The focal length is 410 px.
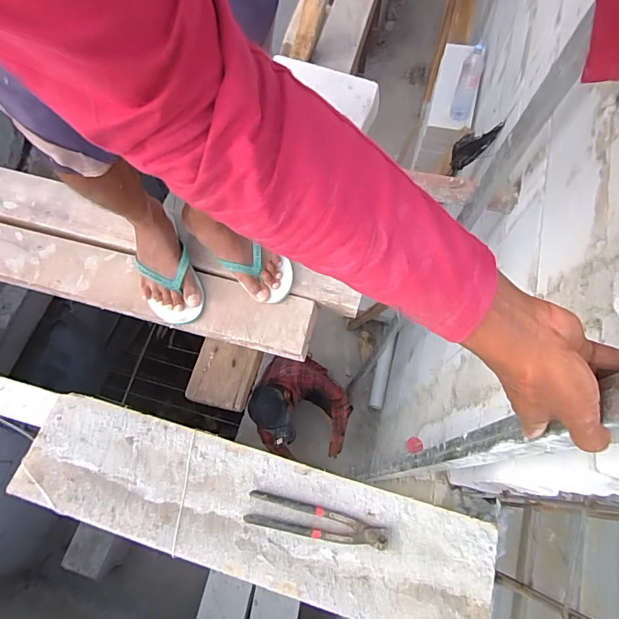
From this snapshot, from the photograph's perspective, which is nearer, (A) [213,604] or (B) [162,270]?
(B) [162,270]

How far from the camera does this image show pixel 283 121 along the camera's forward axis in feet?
0.75

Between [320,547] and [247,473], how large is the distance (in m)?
0.16

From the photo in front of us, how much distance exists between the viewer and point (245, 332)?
821 mm

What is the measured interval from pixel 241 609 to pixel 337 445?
845mm

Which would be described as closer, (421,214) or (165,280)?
(421,214)

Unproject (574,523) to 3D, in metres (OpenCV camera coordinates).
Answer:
(1.424, 1.151, 2.229)

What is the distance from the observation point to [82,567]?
78.97 inches

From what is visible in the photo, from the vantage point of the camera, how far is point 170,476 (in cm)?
67.7

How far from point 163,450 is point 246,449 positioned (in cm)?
13.9

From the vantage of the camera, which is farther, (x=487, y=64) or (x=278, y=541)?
(x=487, y=64)

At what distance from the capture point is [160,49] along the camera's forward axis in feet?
0.56

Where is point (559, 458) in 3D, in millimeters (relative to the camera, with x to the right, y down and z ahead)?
(316, 188, 524)

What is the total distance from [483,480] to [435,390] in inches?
21.00

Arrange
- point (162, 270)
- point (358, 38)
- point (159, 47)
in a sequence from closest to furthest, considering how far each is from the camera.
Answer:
1. point (159, 47)
2. point (162, 270)
3. point (358, 38)

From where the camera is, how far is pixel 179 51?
0.571 ft

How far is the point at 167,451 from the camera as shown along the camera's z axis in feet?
2.28

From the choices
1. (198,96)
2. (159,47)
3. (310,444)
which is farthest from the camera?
(310,444)

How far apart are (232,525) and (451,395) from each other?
712mm

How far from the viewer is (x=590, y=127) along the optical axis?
0.72 meters

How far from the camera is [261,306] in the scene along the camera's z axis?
2.746ft

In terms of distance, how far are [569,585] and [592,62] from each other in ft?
8.61

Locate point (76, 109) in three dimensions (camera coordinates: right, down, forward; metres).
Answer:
(-0.114, -0.098, 0.202)
